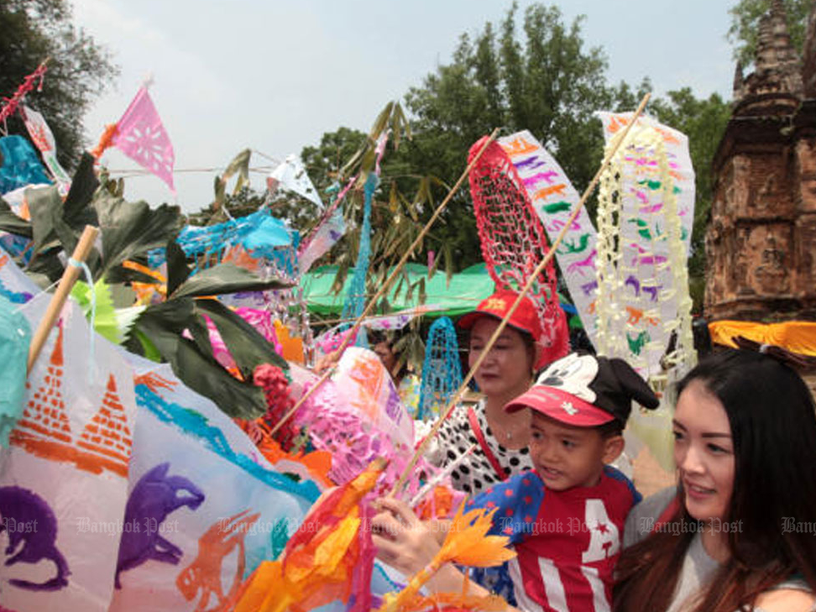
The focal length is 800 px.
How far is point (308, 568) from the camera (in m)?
0.71
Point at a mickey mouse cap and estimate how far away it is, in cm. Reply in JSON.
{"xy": [586, 391], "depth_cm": 133.7}
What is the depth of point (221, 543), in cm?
71.6
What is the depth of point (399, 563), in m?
0.89
